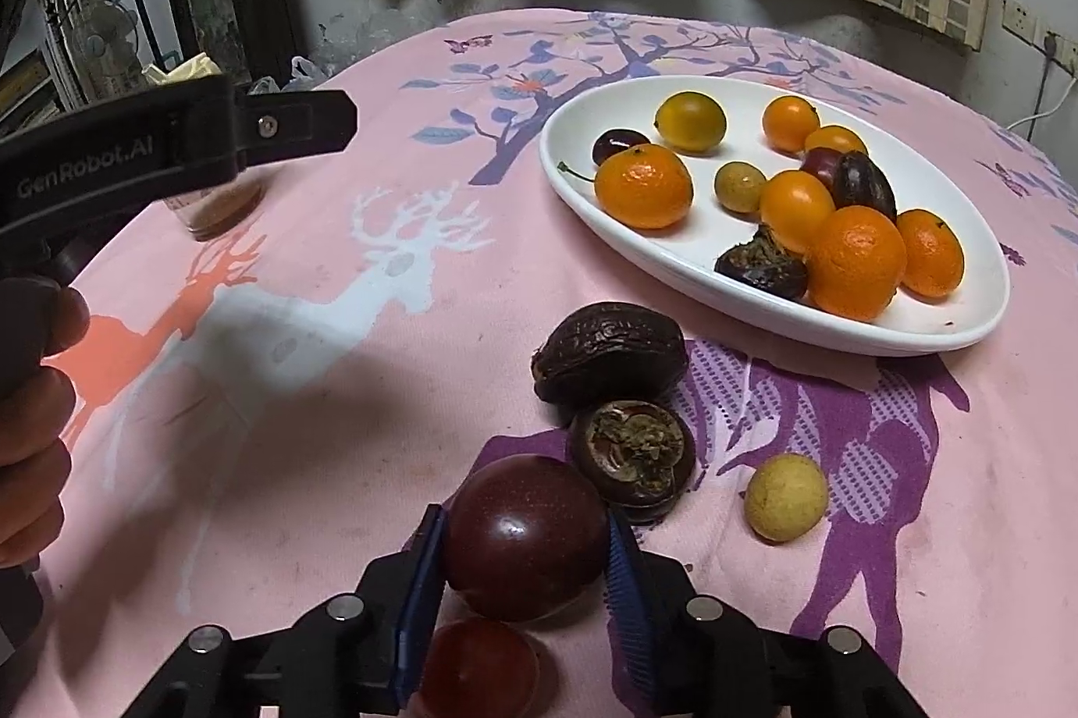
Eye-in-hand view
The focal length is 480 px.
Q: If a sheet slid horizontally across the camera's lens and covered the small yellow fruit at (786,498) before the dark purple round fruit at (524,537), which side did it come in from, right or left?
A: Right.
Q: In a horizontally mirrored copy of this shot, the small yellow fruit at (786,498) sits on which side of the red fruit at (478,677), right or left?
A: Left.
